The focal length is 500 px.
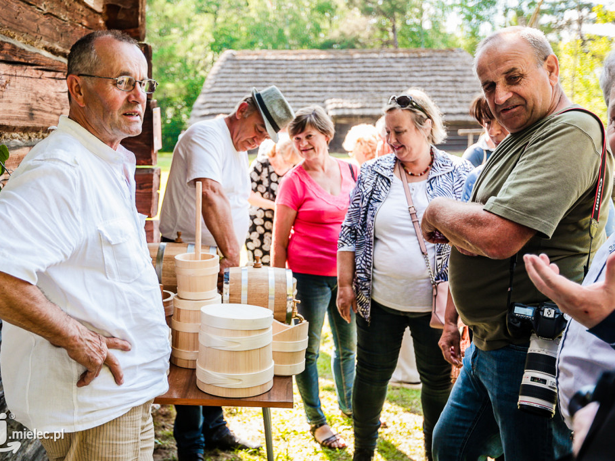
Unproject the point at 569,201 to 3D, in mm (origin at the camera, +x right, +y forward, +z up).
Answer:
(759, 1483, 83)

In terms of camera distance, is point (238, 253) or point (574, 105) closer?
point (574, 105)

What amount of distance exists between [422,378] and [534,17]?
1900mm

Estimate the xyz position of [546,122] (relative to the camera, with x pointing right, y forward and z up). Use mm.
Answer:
(747, 1598, 340)

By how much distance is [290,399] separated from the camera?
5.81 feet

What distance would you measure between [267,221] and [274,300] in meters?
2.10

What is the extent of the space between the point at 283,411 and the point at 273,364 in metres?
2.05

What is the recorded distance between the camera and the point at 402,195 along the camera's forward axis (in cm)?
268

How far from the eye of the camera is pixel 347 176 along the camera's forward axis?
356 cm

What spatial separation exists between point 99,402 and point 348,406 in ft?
8.17

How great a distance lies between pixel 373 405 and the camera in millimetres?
2779

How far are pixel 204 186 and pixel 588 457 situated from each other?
2.19 m

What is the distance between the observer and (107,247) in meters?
1.47

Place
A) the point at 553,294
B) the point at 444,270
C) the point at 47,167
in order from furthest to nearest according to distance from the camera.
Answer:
the point at 444,270 → the point at 47,167 → the point at 553,294

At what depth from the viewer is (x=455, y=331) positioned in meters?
2.43

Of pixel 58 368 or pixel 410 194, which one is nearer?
pixel 58 368

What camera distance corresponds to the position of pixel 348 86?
1408 cm

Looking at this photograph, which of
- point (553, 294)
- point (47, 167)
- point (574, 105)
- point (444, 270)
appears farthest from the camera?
point (444, 270)

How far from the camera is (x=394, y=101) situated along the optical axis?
9.10 ft

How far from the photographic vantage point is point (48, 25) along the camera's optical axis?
257 centimetres

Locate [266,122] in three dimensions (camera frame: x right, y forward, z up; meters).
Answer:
(-0.23, 2.88, 0.62)

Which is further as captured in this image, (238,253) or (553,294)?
(238,253)

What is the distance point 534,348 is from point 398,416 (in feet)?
8.00
